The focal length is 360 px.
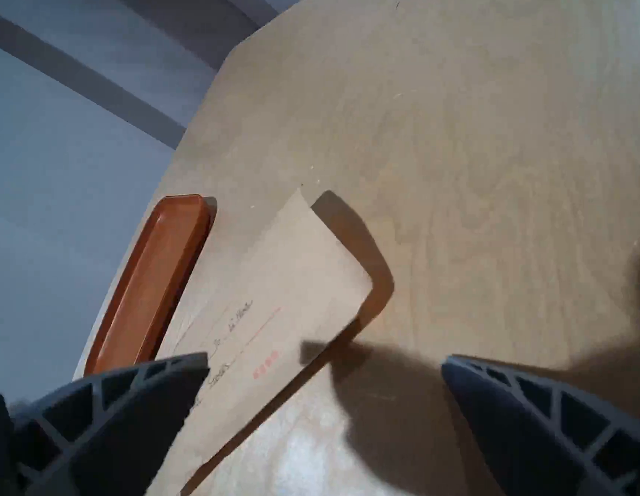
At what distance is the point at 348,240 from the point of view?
0.604ft

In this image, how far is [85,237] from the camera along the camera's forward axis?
1.233 metres

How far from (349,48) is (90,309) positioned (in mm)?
1537

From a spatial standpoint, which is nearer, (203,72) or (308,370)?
(308,370)

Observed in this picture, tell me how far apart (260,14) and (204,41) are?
293 mm

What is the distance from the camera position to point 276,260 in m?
0.176

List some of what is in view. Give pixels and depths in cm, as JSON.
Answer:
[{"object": "plain kraft envelope", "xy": [291, 291], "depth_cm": 16.2}]

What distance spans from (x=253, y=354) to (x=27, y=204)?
1354mm

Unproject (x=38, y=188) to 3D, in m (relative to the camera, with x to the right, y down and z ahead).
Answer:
(-0.954, -0.206, 1.119)

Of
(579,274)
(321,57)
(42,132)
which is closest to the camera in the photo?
(579,274)

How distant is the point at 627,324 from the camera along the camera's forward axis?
0.087 metres

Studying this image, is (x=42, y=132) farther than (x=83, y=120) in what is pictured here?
No

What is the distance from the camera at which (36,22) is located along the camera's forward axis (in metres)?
1.161

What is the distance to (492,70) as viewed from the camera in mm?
161

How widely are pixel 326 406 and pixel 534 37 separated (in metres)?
0.192

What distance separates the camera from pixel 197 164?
428 millimetres

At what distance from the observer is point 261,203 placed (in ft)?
0.883

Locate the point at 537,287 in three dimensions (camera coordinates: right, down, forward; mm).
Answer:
(70, 12, 110)
